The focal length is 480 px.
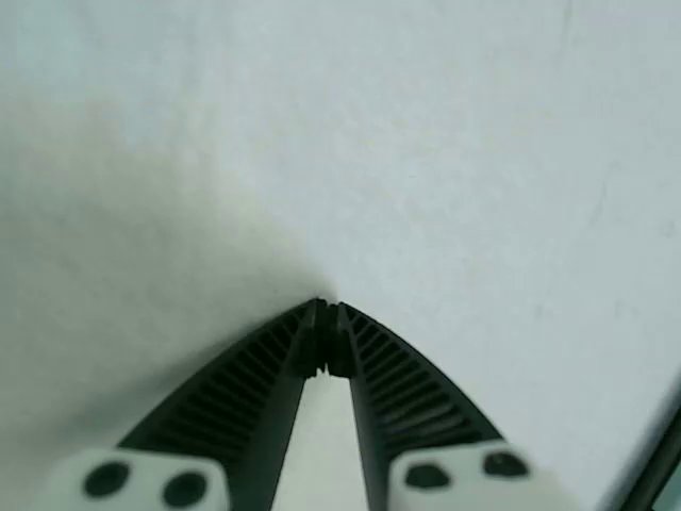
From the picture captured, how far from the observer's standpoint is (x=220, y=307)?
0.406 feet

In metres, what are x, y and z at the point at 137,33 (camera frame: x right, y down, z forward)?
(-0.043, -0.045, 0.097)

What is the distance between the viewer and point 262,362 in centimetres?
10.7

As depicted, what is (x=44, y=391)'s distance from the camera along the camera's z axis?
11.2 centimetres

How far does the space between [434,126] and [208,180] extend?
0.213ft

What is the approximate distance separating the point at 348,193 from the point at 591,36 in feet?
0.31

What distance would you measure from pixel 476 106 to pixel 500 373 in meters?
0.10

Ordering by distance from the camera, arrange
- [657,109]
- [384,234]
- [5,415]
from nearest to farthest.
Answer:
[5,415], [384,234], [657,109]

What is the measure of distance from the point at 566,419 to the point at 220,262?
18.1 cm

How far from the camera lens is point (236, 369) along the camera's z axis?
4.02 inches

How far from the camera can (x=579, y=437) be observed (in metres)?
0.23

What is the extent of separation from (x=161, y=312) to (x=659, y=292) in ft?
0.69

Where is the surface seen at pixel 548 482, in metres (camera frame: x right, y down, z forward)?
(0.030, 0.035, 0.073)

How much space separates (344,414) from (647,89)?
0.16 m

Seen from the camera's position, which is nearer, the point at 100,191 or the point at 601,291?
the point at 100,191

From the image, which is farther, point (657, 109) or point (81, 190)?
point (657, 109)

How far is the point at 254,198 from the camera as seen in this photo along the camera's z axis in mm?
119

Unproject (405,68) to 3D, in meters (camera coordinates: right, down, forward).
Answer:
(0.015, -0.049, 0.127)

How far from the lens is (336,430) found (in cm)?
16.4

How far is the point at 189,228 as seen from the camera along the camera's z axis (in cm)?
11.4

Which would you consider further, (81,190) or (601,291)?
(601,291)

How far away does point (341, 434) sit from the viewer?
16.5cm

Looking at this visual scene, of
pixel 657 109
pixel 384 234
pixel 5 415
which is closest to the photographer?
pixel 5 415
